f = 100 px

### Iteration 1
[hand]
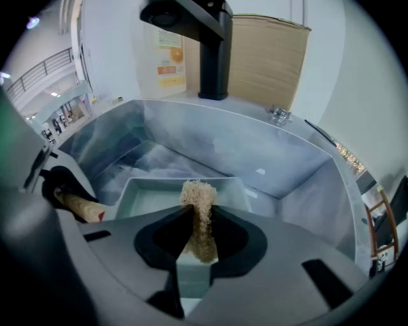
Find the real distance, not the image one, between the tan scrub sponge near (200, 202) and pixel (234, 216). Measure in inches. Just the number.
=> 1.5
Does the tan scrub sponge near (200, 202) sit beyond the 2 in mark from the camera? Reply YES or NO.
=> YES

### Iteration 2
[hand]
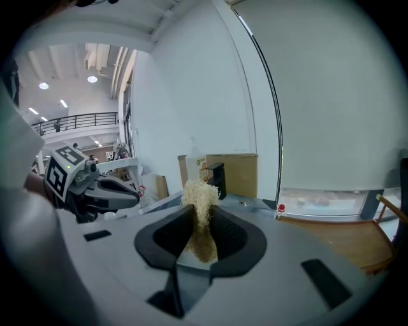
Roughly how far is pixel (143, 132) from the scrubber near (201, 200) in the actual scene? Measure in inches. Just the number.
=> 65.4
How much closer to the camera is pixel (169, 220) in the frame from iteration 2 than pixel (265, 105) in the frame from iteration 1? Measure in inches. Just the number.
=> 4.3
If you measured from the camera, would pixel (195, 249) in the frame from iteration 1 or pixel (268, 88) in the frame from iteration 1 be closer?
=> pixel (195, 249) in the frame from iteration 1
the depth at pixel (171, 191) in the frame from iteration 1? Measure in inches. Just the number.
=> 6.7
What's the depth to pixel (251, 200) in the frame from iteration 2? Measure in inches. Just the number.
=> 15.6
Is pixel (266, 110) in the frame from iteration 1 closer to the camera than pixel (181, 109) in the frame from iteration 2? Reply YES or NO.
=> YES
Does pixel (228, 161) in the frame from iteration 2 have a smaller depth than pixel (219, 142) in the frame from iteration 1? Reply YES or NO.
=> NO
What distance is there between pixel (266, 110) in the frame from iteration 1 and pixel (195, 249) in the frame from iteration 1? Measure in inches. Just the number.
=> 9.2
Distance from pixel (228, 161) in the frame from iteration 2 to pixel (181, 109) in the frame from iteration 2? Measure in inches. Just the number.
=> 21.9
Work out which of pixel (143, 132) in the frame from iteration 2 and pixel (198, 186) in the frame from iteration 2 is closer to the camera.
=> pixel (198, 186) in the frame from iteration 2
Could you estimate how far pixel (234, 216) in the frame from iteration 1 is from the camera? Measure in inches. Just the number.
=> 2.8
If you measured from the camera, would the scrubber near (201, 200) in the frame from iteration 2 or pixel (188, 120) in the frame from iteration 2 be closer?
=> scrubber near (201, 200) in the frame from iteration 2
